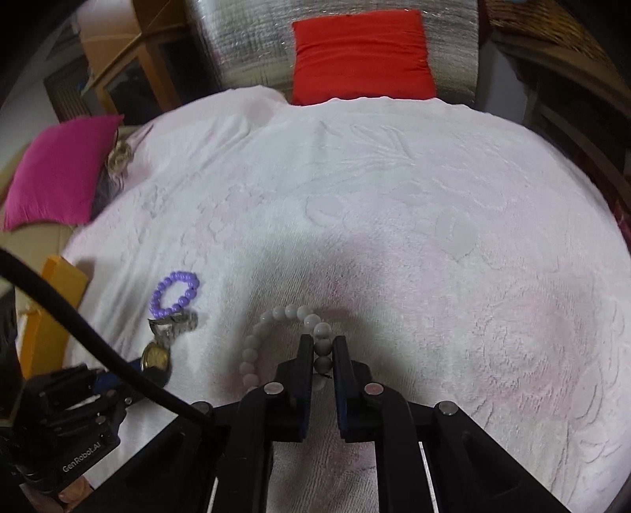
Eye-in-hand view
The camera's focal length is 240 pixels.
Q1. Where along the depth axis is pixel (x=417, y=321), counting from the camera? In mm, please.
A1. 147 millimeters

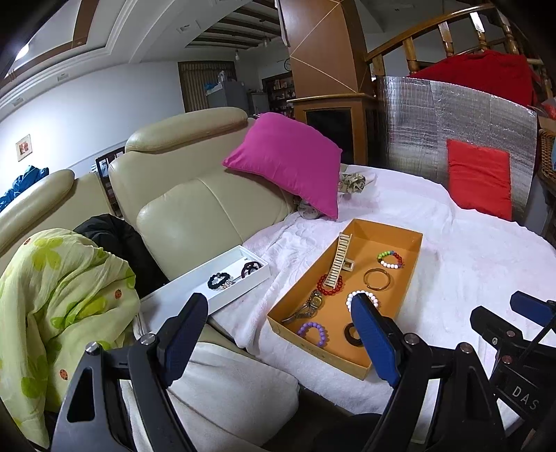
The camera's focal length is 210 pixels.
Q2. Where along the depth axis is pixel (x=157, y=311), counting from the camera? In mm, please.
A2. 460 millimeters

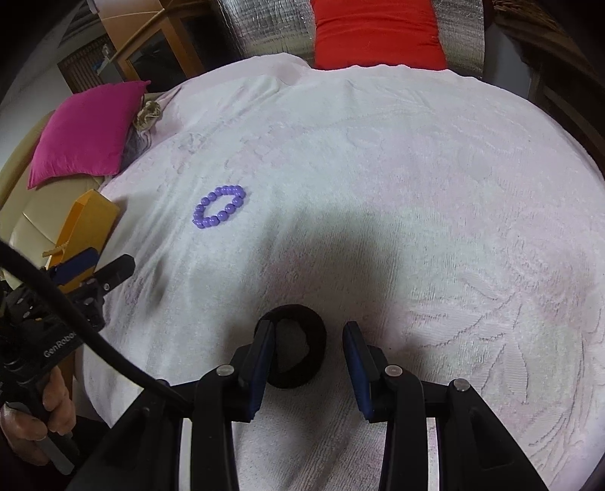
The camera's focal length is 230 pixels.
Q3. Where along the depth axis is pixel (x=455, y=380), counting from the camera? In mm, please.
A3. 67 millimeters

